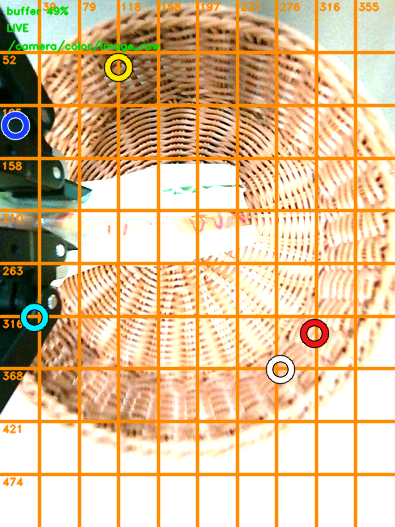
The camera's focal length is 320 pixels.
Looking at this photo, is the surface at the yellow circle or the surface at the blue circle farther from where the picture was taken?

the surface at the yellow circle

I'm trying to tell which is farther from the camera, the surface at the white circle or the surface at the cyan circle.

the surface at the white circle

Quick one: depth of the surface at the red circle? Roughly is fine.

around 21 cm

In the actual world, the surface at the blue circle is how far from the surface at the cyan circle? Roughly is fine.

around 6 cm

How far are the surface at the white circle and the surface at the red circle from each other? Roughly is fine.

around 3 cm

